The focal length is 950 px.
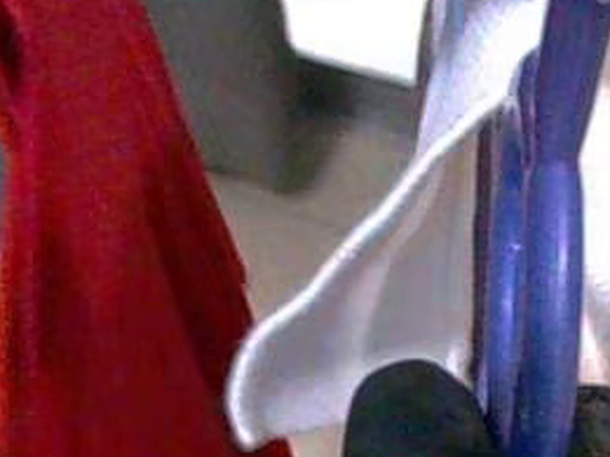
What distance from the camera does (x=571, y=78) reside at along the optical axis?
2.96 inches

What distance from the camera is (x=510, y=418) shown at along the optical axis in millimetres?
77

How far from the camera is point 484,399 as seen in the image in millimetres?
90

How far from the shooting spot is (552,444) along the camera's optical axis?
0.07m

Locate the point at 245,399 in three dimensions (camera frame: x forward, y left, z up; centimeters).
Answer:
(13.7, 0.8, -2.5)

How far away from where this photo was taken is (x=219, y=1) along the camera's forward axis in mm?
1084

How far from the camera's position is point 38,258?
0.568ft

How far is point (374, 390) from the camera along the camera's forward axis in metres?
0.09

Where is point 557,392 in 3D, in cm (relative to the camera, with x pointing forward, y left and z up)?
(7.5, -2.1, -1.3)

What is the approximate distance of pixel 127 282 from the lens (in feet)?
0.63

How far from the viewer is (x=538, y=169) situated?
3.06 inches

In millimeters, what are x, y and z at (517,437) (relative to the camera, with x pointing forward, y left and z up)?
(75, -17, -17)
